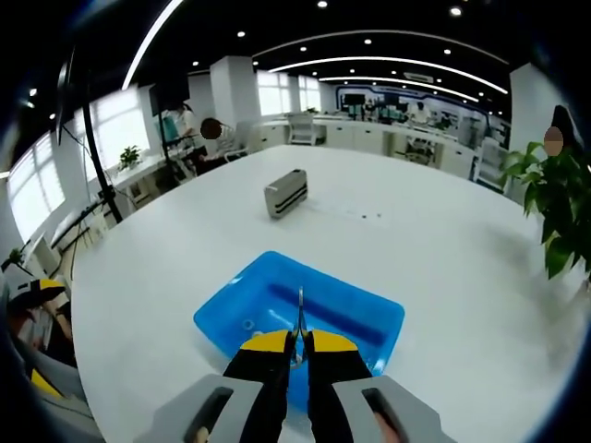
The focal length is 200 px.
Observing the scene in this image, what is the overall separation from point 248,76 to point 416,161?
389.9cm

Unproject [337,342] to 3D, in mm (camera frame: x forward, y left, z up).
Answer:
(84, -19, -52)

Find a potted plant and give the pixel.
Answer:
(554, 208)

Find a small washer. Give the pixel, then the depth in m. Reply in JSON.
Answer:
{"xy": [247, 324], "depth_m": 0.204}

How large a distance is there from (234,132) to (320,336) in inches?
92.12

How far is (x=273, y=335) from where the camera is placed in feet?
0.300

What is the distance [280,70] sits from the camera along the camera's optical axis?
4.184 m

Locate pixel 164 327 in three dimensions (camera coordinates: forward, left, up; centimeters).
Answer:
(19.6, 17.7, -12.1)

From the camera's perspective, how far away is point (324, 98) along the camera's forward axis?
5.416 meters

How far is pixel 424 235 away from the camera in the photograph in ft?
1.025

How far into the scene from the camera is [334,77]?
470.1 cm

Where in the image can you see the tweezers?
(300, 318)

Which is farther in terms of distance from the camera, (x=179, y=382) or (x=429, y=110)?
(x=429, y=110)

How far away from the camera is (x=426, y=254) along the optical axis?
0.274m

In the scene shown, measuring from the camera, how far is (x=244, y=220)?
39.3 centimetres

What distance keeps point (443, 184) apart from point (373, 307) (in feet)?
1.968

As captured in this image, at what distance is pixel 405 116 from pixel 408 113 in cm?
13.6

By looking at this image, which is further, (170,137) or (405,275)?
(170,137)

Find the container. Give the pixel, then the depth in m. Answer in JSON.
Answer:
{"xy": [268, 300], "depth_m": 0.231}

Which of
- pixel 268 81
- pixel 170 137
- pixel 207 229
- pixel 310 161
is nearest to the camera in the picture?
pixel 207 229

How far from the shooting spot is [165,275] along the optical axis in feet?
0.899
